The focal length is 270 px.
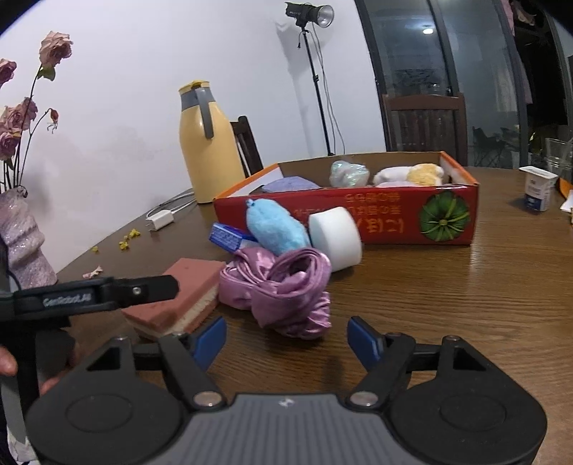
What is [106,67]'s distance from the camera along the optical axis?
51.7 cm

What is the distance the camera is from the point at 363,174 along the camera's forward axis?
1.373ft

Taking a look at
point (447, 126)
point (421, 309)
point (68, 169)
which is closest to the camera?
point (421, 309)

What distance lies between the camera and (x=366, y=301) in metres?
0.218

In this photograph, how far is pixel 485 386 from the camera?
52 mm

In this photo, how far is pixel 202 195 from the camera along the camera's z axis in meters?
0.629

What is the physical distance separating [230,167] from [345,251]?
47.4 cm

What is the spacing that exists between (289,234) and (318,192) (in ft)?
0.222

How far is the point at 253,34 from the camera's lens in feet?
3.917

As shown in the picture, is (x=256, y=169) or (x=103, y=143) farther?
(x=256, y=169)

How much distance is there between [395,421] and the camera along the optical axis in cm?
4.7

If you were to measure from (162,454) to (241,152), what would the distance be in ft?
4.171

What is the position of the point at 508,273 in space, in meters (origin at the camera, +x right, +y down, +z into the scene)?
(0.217, 0.014, 0.194)

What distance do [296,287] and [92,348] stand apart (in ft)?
0.797

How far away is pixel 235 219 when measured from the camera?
345mm

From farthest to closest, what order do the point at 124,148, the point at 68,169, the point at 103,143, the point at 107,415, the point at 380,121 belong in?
the point at 380,121
the point at 124,148
the point at 103,143
the point at 68,169
the point at 107,415

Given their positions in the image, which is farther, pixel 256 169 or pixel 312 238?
pixel 256 169

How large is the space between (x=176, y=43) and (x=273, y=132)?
85.0 centimetres

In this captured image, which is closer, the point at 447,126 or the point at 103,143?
the point at 103,143

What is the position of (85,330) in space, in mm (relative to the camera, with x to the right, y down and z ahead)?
(-259, 92, 258)

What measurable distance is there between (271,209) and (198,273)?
3.81 inches

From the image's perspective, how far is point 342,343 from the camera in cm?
18.5

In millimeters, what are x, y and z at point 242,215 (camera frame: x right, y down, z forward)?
(-58, -56, 336)
